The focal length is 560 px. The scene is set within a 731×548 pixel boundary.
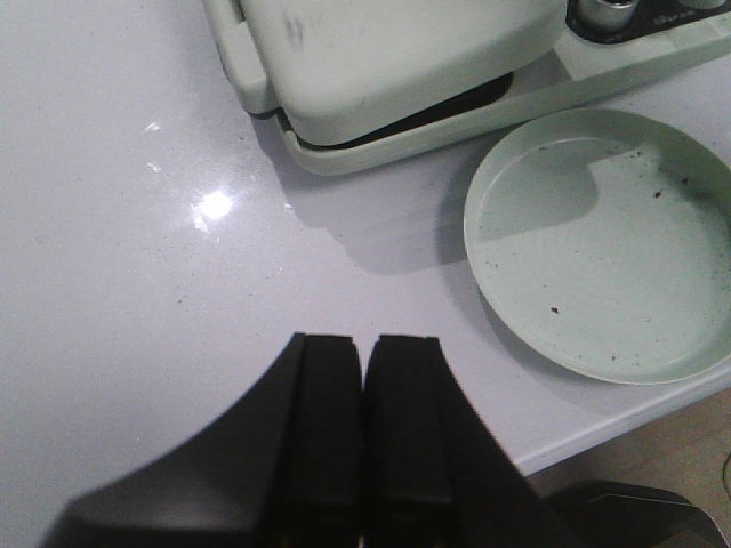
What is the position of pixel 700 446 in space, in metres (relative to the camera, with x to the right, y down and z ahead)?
(0.619, 0.367, 1.045)

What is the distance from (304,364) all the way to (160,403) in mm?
264

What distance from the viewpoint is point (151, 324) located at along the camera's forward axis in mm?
348

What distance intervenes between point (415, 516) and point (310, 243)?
304 mm

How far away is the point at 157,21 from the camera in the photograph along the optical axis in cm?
44.3

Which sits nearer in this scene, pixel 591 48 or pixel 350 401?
pixel 350 401

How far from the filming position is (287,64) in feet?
0.986

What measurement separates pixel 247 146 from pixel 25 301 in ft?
0.566

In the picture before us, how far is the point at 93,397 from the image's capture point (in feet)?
1.086

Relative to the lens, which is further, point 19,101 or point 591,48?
point 19,101

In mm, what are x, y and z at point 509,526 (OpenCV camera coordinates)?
(17, 32, 66)

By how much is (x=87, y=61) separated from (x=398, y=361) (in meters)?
0.425

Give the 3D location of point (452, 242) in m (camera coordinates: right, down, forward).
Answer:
(0.057, -0.004, 0.368)

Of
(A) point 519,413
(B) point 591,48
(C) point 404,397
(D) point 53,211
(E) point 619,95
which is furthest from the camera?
(E) point 619,95

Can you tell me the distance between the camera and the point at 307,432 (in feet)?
0.271

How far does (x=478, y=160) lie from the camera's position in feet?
1.287

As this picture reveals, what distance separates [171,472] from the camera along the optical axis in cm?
6.8

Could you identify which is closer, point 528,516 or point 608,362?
point 528,516

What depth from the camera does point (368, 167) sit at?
354mm

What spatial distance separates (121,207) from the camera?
379mm

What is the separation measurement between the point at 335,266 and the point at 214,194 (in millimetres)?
99

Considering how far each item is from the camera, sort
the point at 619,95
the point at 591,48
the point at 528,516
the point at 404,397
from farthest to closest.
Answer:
the point at 619,95 > the point at 591,48 > the point at 404,397 > the point at 528,516

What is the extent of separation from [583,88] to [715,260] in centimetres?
13.7
